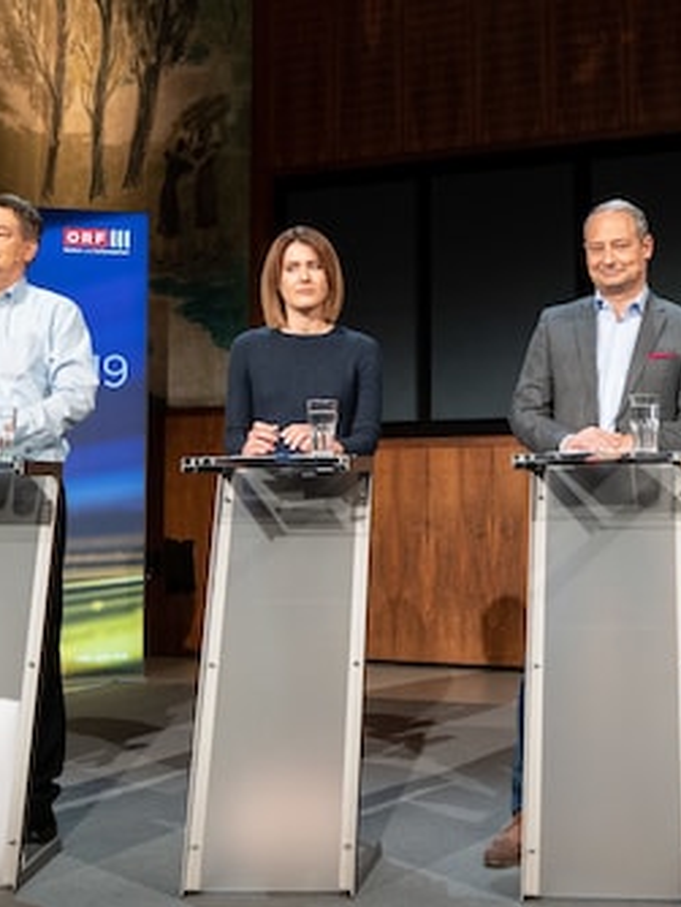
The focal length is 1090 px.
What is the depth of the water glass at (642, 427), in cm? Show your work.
Edge pixels: (643, 394), (645, 453)
Physical size ≈ 14.0 cm
Size in pixels = sqrt((645 - 643)^2 + (453 - 394)^2) = 59 px
Depth = focal length * physical size / size in pixels = 1090 * 14.0 / 59 = 258.6 cm
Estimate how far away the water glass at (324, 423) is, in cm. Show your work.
Edge pixels: (322, 398), (322, 455)
Physical size ≈ 14.1 cm
Size in pixels = 455 - 398 = 57 px
Depth = focal length * physical size / size in pixels = 1090 * 14.1 / 57 = 269.6 cm
